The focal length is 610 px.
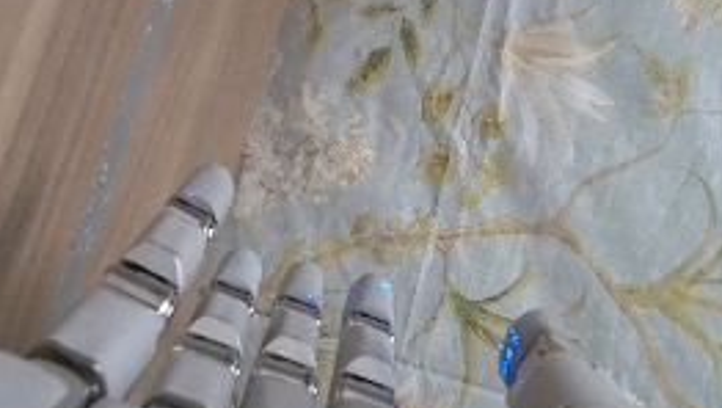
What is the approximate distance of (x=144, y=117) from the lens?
10.85 inches

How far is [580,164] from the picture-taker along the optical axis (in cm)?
51.5

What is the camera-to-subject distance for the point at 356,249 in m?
0.50

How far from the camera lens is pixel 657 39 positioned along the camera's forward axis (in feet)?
1.74

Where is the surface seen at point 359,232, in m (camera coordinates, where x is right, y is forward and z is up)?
(-0.003, 0.505, -0.024)

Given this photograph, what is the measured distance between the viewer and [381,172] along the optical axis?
1.693 ft

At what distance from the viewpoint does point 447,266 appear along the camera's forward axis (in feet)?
1.65

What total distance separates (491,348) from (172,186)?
0.932 feet

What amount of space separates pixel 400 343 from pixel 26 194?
0.35 m

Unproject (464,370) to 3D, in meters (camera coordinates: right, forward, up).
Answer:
(0.082, 0.488, -0.126)

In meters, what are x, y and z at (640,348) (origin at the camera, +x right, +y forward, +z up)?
(0.222, 0.496, -0.109)

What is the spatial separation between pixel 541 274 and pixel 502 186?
0.07 metres

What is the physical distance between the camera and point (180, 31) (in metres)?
0.30

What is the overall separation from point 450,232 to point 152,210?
0.863 feet

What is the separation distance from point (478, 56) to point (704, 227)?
219 mm

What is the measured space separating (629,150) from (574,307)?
123 millimetres

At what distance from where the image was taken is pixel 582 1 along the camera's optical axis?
0.54 metres

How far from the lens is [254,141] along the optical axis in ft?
1.71
